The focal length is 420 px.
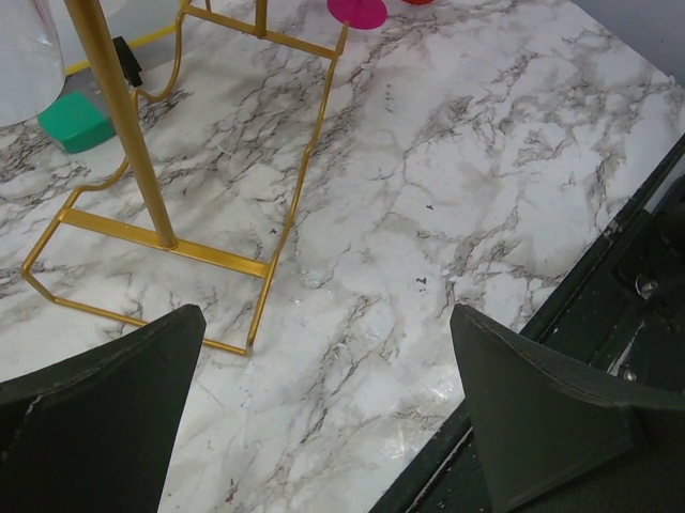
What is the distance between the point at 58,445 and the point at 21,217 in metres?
0.331

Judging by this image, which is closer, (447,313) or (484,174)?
(447,313)

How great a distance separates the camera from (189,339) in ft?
0.449

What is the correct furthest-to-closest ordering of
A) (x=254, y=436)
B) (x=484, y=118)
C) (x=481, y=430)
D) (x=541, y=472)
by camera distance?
(x=484, y=118) > (x=254, y=436) > (x=481, y=430) > (x=541, y=472)

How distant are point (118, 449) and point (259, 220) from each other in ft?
0.933

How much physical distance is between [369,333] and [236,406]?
11.7cm

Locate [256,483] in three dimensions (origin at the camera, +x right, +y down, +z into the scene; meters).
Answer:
(-0.062, 0.152, 0.286)

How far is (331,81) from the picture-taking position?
0.449 metres

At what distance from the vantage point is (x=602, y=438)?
63mm

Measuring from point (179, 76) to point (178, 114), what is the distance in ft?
0.161

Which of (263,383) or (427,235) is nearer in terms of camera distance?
(263,383)

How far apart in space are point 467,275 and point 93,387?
1.126 ft

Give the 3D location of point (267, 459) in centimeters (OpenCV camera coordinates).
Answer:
(-5.6, 13.9, 29.3)

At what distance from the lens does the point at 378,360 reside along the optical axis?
1.107 feet

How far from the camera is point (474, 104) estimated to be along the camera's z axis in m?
0.480

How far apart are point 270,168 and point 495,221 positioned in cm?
22.6

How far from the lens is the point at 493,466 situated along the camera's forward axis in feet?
0.358

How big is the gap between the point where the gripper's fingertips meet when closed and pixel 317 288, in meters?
0.204

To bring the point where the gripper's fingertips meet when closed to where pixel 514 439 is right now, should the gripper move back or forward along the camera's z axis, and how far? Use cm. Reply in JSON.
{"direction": "back", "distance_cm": 5.3}

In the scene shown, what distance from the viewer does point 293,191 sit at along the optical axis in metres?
0.385

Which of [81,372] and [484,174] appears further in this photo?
[484,174]

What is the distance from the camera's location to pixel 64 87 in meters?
0.377

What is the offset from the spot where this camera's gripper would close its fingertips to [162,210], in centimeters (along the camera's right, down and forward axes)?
(-10.3, -5.0, 9.9)

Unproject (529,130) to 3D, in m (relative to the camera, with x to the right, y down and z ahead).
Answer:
(0.211, -0.151, 0.481)

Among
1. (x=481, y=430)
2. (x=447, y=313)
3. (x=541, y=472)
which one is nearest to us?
(x=541, y=472)

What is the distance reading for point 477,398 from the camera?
0.399 ft

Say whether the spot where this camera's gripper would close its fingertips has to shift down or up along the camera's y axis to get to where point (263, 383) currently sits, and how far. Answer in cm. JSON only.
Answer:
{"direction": "down", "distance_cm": 7.2}
